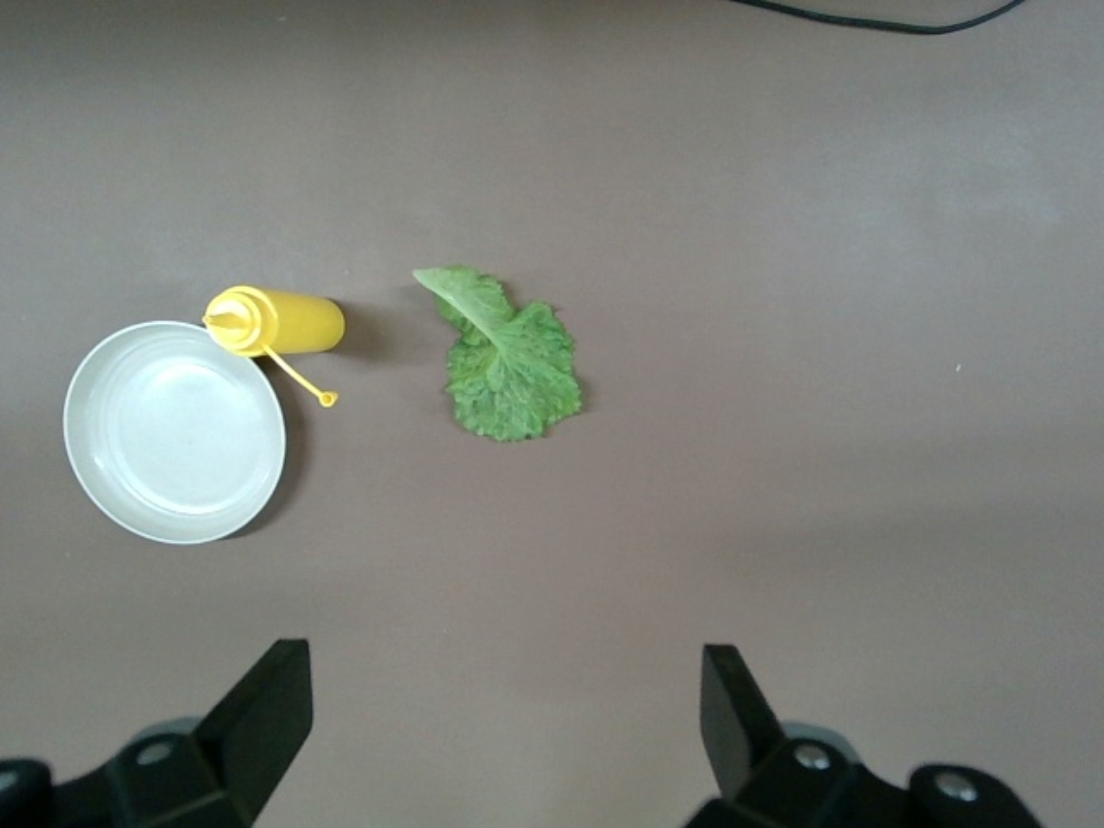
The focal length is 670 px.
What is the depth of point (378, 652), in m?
0.63
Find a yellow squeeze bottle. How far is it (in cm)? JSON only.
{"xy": [250, 319], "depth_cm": 43.8}
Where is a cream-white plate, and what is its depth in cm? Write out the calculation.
Location: (175, 421)
Edges: (76, 371), (269, 497)
Span in the image = √((269 - 76)² + (497 - 371)²) = 230 px
Actual span ≈ 19.9 cm
Distance from the camera = focal length · actual span / span in the image = 670 · 19.9 / 230 = 58.0 cm
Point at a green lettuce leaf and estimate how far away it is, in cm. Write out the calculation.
Location: (511, 387)
Edges: (484, 275), (531, 437)
Span in the image = √((531 - 484)² + (437 - 275)²) = 169 px
Actual span ≈ 14.4 cm
Distance from the camera = focal length · actual span / span in the image = 670 · 14.4 / 169 = 57.1 cm
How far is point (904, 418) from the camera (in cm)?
57.6
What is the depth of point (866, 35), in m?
0.54
